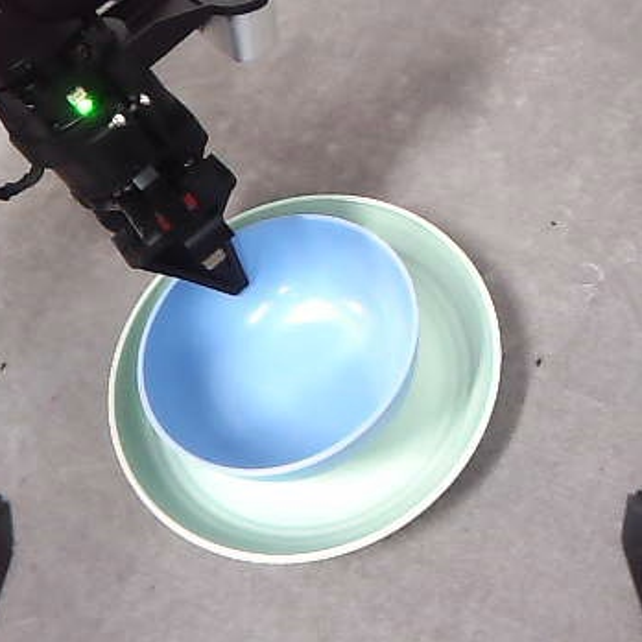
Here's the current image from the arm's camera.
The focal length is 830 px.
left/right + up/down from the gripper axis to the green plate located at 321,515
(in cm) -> Right 0.2 centimetres, down 15.9 centimetres.
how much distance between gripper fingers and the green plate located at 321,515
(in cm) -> Roughly 28.2 centimetres.
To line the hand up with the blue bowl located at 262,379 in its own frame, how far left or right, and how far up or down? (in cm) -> Left 2.9 centimetres, down 11.2 centimetres.
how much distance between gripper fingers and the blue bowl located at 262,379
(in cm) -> Roughly 30.8 centimetres.
